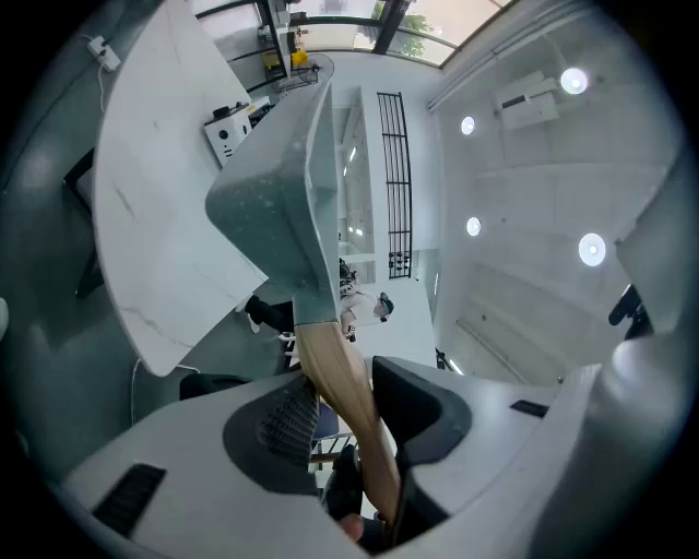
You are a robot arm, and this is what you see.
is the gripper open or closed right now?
it's closed around a wooden handle.

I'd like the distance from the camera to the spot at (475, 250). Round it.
4.3 metres

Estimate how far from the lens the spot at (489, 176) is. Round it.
3.1 metres

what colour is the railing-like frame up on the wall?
black

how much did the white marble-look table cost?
i can't tell its price from a photo.

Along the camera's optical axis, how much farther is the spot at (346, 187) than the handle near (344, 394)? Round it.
5.4 metres

